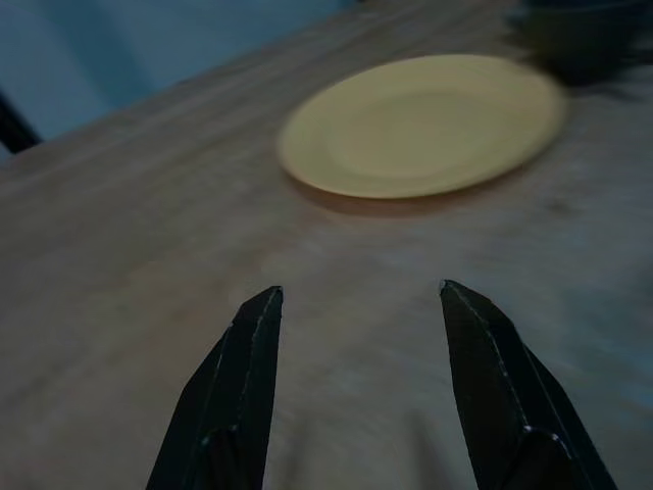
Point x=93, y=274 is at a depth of 300mm.
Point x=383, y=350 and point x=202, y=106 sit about 402mm from each other.
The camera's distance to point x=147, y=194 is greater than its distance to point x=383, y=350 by 179mm.
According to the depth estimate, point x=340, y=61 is 481mm from the camera.
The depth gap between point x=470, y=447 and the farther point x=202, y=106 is 402mm.
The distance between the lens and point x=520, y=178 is 251mm.
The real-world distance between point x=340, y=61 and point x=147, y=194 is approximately 265mm.
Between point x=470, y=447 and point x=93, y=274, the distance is 294mm.
